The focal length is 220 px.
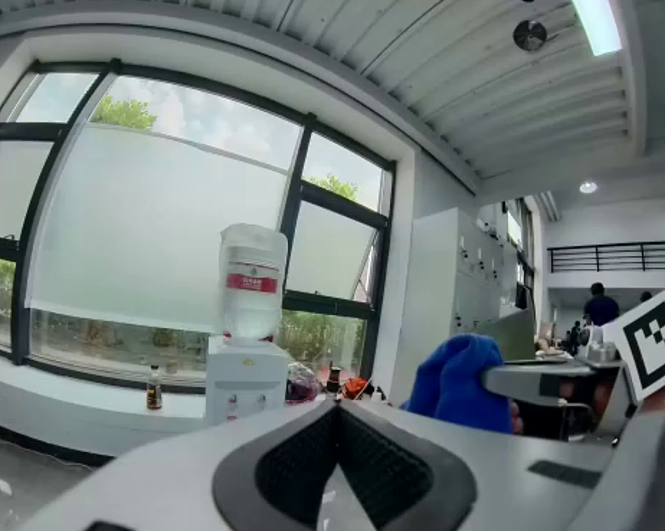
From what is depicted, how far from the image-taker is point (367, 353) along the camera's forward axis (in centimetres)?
177.9

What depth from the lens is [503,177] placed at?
2.29 metres

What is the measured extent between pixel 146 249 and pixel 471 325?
2247 millimetres

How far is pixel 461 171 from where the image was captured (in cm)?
224.7

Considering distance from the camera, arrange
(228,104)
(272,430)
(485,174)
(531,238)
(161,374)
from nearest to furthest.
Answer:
1. (272,430)
2. (161,374)
3. (228,104)
4. (485,174)
5. (531,238)

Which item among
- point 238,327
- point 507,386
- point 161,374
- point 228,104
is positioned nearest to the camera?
point 507,386

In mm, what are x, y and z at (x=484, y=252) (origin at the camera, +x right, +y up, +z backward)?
(1233, 136, -1570)

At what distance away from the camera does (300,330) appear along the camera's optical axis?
1.62m

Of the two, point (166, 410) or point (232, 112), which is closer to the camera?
point (166, 410)

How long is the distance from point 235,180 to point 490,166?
2796 millimetres

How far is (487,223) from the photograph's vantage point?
1.73 meters

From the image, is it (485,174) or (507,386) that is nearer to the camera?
(507,386)

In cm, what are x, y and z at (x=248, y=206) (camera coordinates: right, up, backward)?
(-59.1, 42.6, -148.8)

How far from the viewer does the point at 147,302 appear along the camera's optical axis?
110.5cm

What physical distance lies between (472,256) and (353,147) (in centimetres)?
143.7

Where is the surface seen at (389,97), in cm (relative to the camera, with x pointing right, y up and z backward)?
(48.9, 152.1, -170.2)

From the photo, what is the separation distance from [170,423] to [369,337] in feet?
5.12

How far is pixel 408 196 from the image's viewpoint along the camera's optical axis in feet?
6.22

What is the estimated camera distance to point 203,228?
1327 millimetres

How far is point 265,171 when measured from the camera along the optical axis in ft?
5.17

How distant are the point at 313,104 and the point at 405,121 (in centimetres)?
81.8

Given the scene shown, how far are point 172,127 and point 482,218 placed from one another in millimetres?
3481

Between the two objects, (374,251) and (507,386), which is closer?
(507,386)
